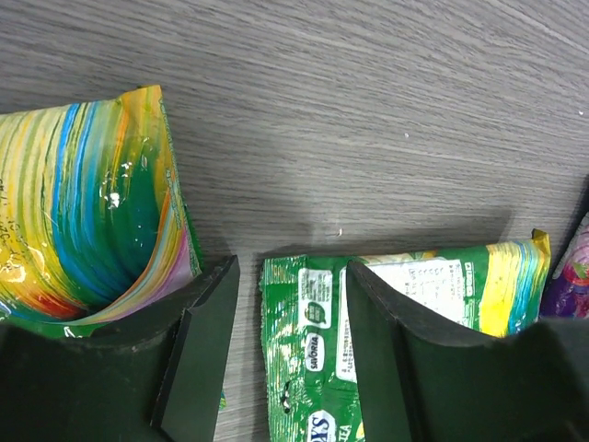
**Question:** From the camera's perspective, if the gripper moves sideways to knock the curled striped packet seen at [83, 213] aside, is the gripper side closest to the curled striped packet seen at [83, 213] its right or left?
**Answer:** left

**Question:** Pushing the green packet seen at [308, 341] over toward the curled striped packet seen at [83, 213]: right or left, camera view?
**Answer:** left

